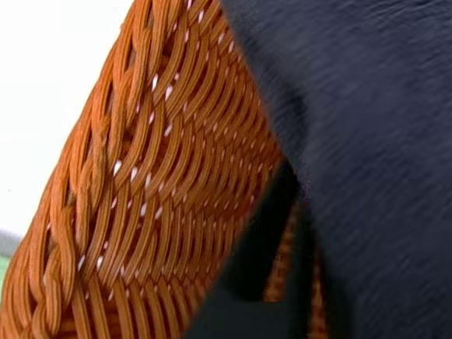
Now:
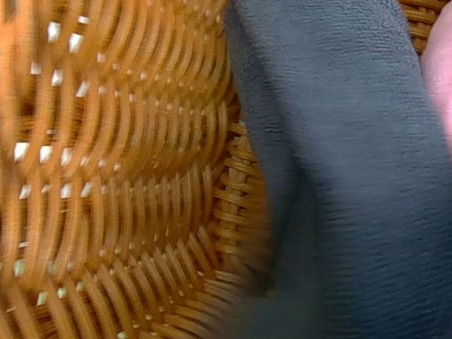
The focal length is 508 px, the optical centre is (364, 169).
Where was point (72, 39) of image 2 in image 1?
[168, 89]
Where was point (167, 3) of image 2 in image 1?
[240, 74]
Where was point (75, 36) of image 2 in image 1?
[169, 88]
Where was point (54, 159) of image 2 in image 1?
[140, 180]
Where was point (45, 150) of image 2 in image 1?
[134, 171]
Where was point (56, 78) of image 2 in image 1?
[151, 118]
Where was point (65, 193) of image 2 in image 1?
[143, 211]
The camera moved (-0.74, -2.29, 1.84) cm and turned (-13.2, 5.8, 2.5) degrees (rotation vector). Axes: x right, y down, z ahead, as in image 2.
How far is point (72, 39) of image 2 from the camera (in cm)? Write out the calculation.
Match in image 1: (168, 89)
Lens distortion: small
With the camera's turn undone = (168, 89) rotated by (13.2, -5.8, -2.5) degrees = (84, -34)
Shift in y = -34 − 39 = -73 px
Pixels from centre = -34 − 169 = -203 px
Depth = (focal length × move down − pixels from centre × move ahead) / shift = (508 × (-2.29) − (-203) × 1.84) / (-73) = (-1163.32 − (-373.52)) / (-73) = -789.8 / (-73) = 10.8 cm
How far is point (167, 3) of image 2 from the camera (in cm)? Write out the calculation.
Match in image 1: (240, 74)
Lens distortion: small
With the camera's turn undone = (240, 74) rotated by (13.2, -5.8, -2.5) degrees = (165, -53)
Shift in y = -53 − 3 = -56 px
Pixels from centre = -53 − 169 = -222 px
Depth = (focal length × move down − pixels from centre × move ahead) / shift = (508 × (-2.29) − (-222) × 1.84) / (-56) = (-1163.32 − (-408.48)) / (-56) = -754.84 / (-56) = 13.5 cm
